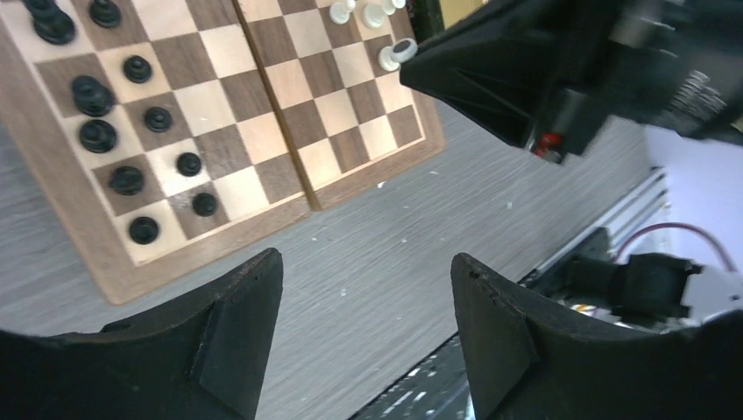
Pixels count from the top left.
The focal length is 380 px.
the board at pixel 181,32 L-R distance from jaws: left by 0.118 m
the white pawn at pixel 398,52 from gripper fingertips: 0.121 m
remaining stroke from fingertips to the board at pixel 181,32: 0.158 m
